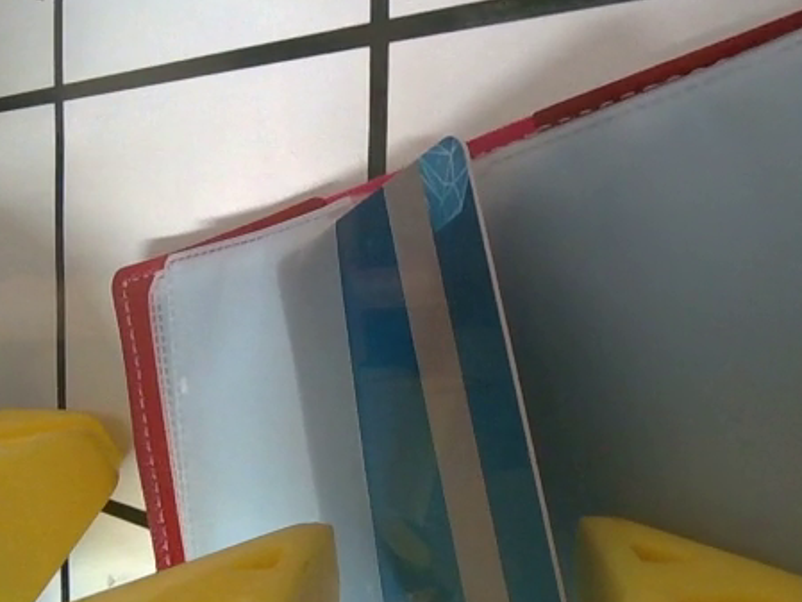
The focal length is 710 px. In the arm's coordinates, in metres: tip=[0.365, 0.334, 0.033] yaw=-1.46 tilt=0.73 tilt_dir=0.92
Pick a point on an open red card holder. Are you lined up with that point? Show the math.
Open red card holder: at (727, 308)
Going straight down, the gripper lands at: (456, 557)
Offset right in the picture ≈ 0.033 m
Offset up in the picture ≈ 0.033 m
Picture right, in the arm's axes = (cos(yaw), sin(yaw)) = (cos(-1.46), sin(-1.46)) = (0.111, -0.994)
Picture up, in the arm's axes = (-sin(yaw), cos(yaw)) = (0.994, 0.111)
Move = offset right × picture right + offset up × picture up = 0.033 × (0.111, -0.994) + 0.033 × (0.994, 0.111) = (0.036, -0.029) m
Target = tip + move = (0.365, 0.334) + (0.036, -0.029) = (0.401, 0.305) m
Distance to move = √(0.036² + (-0.029)²) = 0.046 m
Lined up (within 0.02 m)? 0.046 ≥ 0.02, so no
